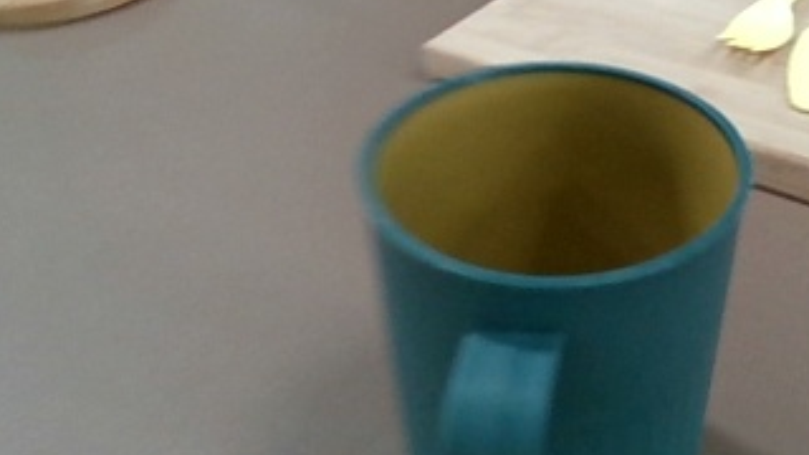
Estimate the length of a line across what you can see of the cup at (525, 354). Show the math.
Actual span ~ 7.2 cm
Edge pixels: (394, 378), (721, 320)
Apparent span = sqrt((721 - 394)**2 + (378 - 320)**2) = 332 px
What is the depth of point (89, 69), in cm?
44.3
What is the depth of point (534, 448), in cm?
17.0
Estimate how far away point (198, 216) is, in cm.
35.2
